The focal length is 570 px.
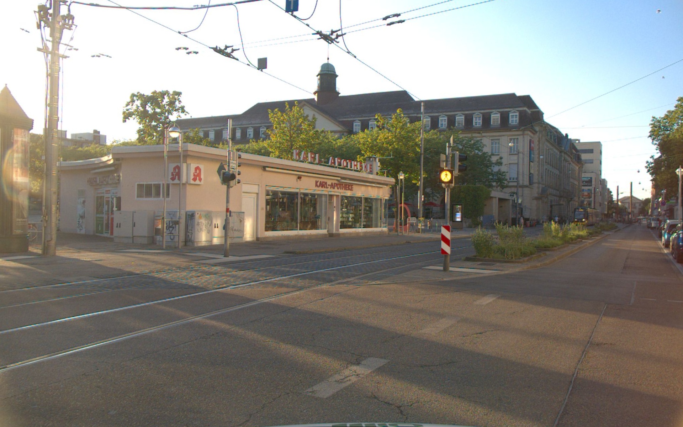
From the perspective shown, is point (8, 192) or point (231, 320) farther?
point (8, 192)

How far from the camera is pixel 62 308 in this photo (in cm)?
822

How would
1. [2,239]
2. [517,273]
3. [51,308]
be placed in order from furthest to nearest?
[2,239] > [517,273] > [51,308]

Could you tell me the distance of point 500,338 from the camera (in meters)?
6.99

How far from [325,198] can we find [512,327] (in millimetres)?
27632

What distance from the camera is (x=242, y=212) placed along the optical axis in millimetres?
26510

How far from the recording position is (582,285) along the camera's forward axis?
12.3 metres

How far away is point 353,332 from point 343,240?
74.9 ft

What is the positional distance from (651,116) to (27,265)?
82.0 metres

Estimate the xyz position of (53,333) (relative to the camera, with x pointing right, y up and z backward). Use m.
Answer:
(-3.34, -1.33, -6.53)

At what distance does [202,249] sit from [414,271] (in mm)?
9535

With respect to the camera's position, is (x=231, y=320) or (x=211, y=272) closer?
(x=231, y=320)

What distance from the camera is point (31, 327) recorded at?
680cm

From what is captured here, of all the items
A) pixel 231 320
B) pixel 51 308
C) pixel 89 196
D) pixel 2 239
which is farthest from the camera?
pixel 89 196

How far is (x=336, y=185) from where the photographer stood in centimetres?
3565

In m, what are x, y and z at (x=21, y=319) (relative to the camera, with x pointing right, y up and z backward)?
(-4.20, -1.34, -7.42)

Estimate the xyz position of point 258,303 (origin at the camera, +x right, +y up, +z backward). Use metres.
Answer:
(-1.37, -1.37, -8.84)

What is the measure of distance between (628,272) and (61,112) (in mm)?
17541

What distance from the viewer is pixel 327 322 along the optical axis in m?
7.46

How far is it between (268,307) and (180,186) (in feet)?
49.2

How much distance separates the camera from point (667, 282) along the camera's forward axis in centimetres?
1362

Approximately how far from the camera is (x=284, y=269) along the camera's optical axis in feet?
47.8

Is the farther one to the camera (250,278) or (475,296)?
(250,278)
